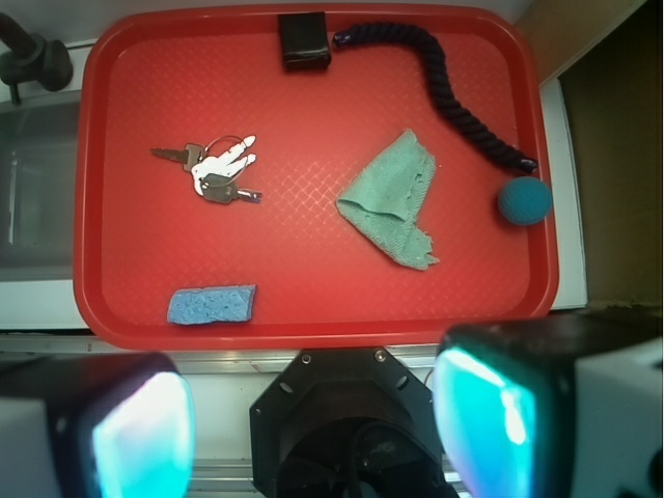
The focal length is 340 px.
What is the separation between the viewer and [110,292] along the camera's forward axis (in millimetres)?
305

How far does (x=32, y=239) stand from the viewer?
31.6 cm

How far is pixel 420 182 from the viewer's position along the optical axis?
0.310 meters

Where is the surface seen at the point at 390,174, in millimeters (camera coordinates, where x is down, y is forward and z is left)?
(-71, 307, -68)

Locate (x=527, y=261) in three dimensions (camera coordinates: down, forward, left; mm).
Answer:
(7, 313, -199)

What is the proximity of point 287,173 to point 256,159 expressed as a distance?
32 mm

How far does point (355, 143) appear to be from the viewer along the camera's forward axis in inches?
12.53

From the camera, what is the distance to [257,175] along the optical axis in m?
0.314

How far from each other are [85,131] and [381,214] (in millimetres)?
281

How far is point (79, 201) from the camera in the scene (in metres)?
0.295

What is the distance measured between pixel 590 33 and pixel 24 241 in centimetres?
54.1

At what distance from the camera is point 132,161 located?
1.030ft

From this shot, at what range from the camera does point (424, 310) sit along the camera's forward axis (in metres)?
0.308

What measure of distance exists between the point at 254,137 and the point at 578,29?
0.294 m

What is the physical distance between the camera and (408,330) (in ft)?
0.968

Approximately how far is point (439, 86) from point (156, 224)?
0.292 m

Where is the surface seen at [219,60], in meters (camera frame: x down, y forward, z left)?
(-0.187, 0.322, 0.093)

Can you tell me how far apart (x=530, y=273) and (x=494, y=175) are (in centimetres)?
9.8
